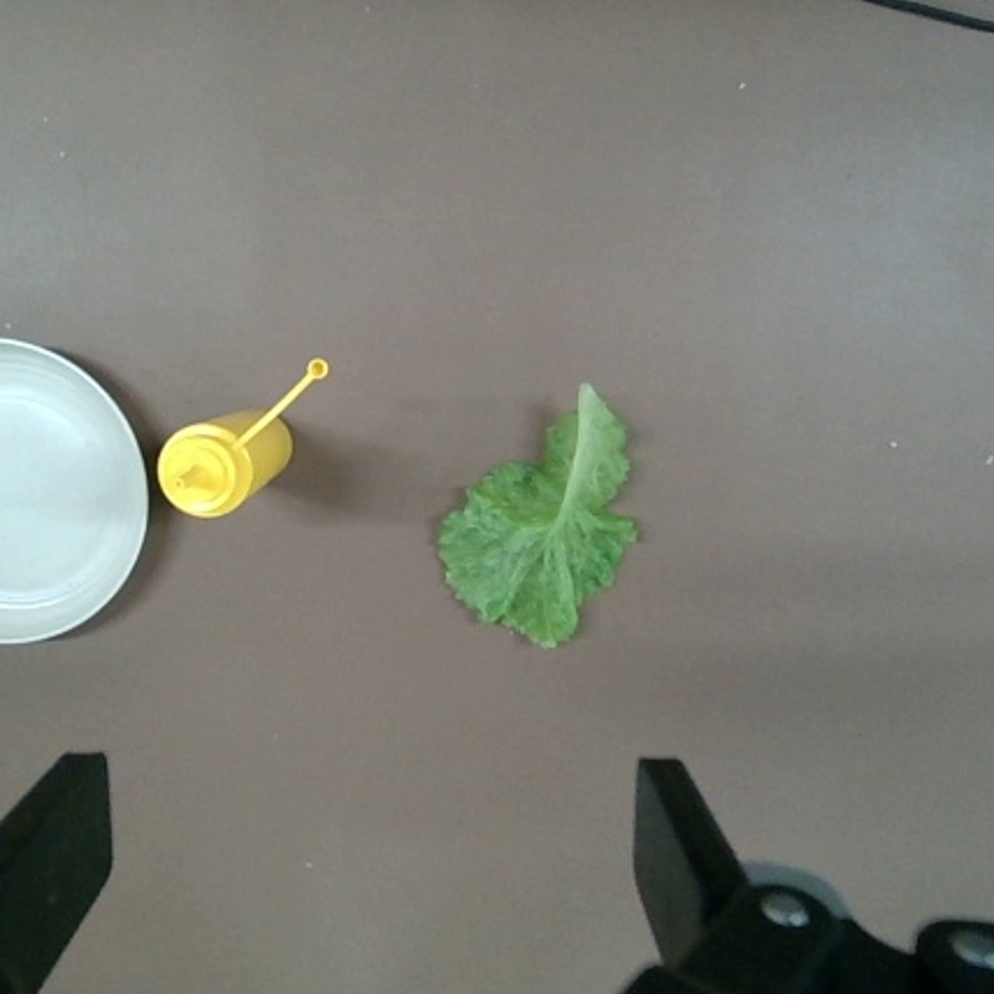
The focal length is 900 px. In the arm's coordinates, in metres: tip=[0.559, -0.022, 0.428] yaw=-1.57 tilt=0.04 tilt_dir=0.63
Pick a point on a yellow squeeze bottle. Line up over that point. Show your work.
Yellow squeeze bottle: at (226, 463)
Spot straight below the gripper: (431, 485)
Error right in the image: about -0.095 m
Error up in the image: about 0.032 m
Image right, in the arm's axes = (cos(yaw), sin(yaw)) = (cos(-1.57), sin(-1.57)) = (0.001, -1.000)
Image up, in the arm's axes = (-sin(yaw), cos(yaw)) = (1.000, 0.001)
Move = error right * image right + error up * image up = -0.095 * (0.001, -1.000) + 0.032 * (1.000, 0.001) = (0.032, 0.095) m
New position = tip + move = (0.559, -0.022) + (0.032, 0.095) = (0.591, 0.073) m
Distance to move = sqrt(0.032^2 + 0.095^2) = 0.100 m
Lined up before the move (within 0.02 m)? 0.100 >= 0.02, so no
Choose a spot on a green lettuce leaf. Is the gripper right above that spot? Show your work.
Green lettuce leaf: at (542, 530)
Spot straight below the gripper: (431, 485)
Error right in the image: about 0.071 m
Error up in the image: about -0.027 m
Image right, in the arm's axes = (cos(yaw), sin(yaw)) = (cos(-1.57), sin(-1.57)) = (0.001, -1.000)
Image up, in the arm's axes = (-sin(yaw), cos(yaw)) = (1.000, 0.001)
Move = error right * image right + error up * image up = 0.071 * (0.001, -1.000) + (-0.027) * (1.000, 0.001) = (-0.027, -0.071) m
New position = tip + move = (0.559, -0.022) + (-0.027, -0.071) = (0.532, -0.093) m
Distance to move = sqrt((-0.027)^2 + (-0.071)^2) = 0.076 m
Lined up (within 0.02 m)? 0.076 >= 0.02, so no
